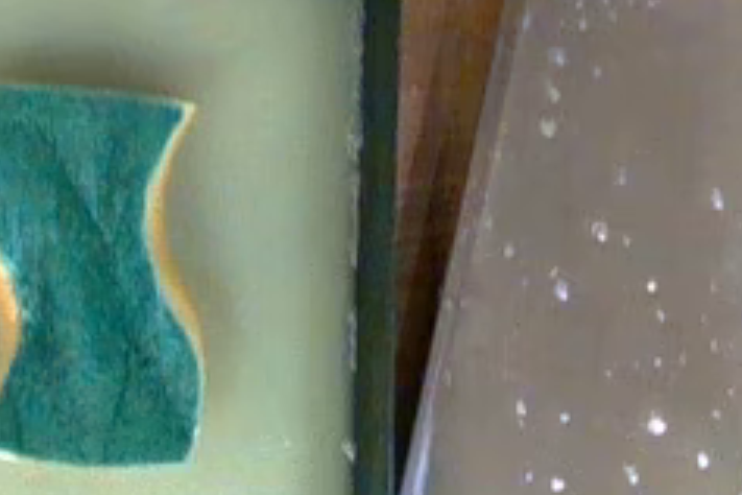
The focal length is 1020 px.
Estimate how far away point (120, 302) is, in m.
0.314
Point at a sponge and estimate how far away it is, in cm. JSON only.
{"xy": [64, 148], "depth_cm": 31.0}
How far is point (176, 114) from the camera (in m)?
0.318
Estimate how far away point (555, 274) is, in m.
0.379
